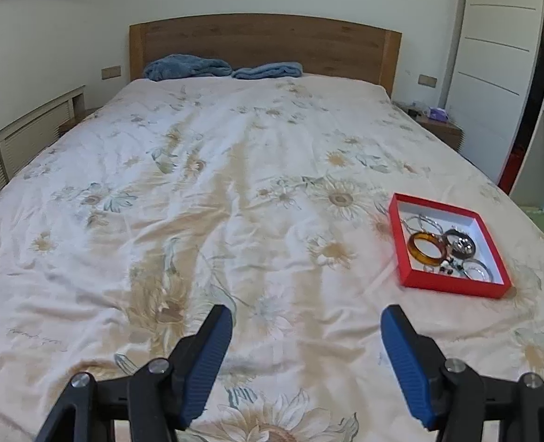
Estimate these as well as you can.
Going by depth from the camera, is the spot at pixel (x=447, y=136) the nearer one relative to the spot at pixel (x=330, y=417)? No.
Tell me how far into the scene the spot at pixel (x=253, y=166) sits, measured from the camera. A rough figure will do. Approx. 67 cm.
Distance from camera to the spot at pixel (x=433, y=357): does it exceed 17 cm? No.
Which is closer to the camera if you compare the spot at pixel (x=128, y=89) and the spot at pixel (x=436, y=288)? The spot at pixel (x=436, y=288).
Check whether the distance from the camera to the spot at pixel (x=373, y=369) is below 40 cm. Yes.
